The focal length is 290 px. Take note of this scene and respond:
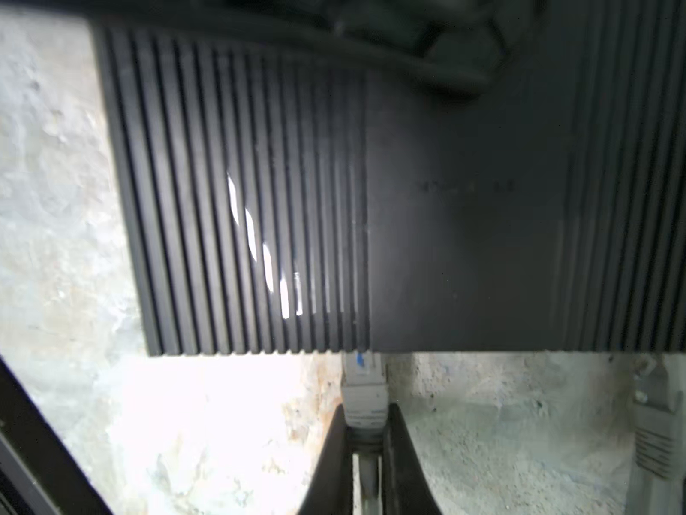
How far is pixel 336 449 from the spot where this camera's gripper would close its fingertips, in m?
0.02

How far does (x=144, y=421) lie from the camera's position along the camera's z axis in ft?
0.36

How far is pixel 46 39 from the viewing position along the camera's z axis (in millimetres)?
85

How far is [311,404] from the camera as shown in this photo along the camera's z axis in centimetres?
9.9

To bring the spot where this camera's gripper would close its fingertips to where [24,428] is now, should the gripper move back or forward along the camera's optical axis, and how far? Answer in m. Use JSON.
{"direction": "forward", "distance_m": 0.021}

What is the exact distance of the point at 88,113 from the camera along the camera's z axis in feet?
0.29

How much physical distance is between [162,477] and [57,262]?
0.259 ft

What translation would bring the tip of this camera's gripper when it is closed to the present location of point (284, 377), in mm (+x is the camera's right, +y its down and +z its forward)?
(-26, -12, 4)

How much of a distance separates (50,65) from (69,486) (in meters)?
0.14

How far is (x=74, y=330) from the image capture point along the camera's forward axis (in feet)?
0.34

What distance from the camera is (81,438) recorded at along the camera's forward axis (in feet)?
0.37

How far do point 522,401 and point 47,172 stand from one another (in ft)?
0.53

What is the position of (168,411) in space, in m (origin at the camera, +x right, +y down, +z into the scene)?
(-0.060, 0.050, 0.107)

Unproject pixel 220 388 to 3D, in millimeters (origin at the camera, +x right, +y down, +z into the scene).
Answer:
(-41, 41, 102)

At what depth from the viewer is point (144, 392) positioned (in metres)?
0.11

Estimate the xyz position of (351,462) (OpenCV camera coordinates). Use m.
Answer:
(0.003, 0.049, 0.076)

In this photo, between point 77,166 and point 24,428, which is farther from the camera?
point 24,428

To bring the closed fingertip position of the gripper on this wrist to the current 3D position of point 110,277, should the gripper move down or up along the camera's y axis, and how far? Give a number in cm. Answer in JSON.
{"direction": "up", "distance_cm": 4.3}

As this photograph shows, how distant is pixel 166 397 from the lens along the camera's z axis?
106mm

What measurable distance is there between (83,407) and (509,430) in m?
0.15

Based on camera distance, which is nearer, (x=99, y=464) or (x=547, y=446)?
(x=547, y=446)

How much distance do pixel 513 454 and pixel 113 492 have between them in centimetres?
14.7

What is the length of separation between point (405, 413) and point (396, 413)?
21 mm

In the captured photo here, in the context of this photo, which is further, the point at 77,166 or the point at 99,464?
the point at 99,464

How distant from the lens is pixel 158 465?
0.368 ft
